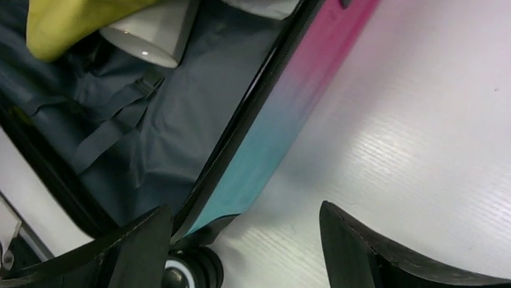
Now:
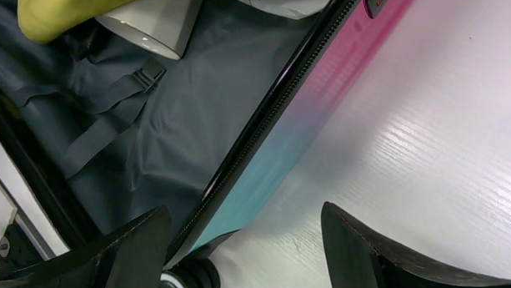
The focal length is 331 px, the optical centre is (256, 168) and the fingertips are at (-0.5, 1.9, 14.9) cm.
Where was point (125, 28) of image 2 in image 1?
[127, 40]
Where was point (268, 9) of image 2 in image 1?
[255, 11]
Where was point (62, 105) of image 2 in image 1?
[70, 113]
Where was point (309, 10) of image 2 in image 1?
[291, 9]
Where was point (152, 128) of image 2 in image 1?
[154, 129]
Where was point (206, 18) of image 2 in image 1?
[201, 26]
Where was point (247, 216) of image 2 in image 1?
[245, 201]
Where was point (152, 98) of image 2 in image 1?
[152, 104]
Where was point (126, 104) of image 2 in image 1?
[128, 110]
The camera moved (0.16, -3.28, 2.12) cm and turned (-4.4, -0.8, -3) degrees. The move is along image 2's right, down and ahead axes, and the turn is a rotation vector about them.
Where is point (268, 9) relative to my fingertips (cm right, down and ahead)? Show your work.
Match in image 1: (255, 11)
Lens distortion: small
Corrected for the turn = (255, 11) rotated by (4.4, 0.8, 3) degrees = (269, -21)
Disparity in y = -21 − 9 = -30 px
Pixels from centre = -21 − 168 = -189 px
Depth = (focal length × move down − pixels from centre × move ahead) / disparity = (331 × (-3.28) − (-189) × 2.12) / (-30) = (-1085.68 − (-400.68)) / (-30) = -685 / (-30) = 22.8 cm
Right of the camera = (x − centre x) × depth / focal length = (268 − 256) × 22.8 / 331 = 0.8 cm
Down from the camera = (y − centre y) × depth / focal length = (9 − 168) × 22.8 / 331 = -11.0 cm
Offset = (right, down, depth) − fingertips = (0.8, -11.0, 22.8) − (-0.5, 1.9, 14.9) = (1.3, -12.9, 7.9) cm
Would the fingertips close on that exact spot? no
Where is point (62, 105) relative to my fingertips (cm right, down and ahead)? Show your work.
Match in image 1: (70, 113)
Lens distortion: small
Corrected for the turn = (70, 113) rotated by (4.4, 0.8, 3) degrees = (77, 77)
Disparity in y = 77 − 105 = -28 px
Pixels from centre = 77 − 168 = -91 px
Depth = (focal length × move down − pixels from centre × move ahead) / disparity = (331 × (-3.28) − (-91) × 2.12) / (-28) = (-1085.68 − (-192.92)) / (-28) = -892.76 / (-28) = 31.9 cm
Right of the camera ≈ -18.9 cm
Down from the camera ≈ -6.2 cm
Offset = (right, down, depth) − fingertips = (-18.9, -6.2, 31.9) − (-0.5, 1.9, 14.9) = (-18.4, -8.1, 17.0) cm
Would the fingertips close on that exact spot? no
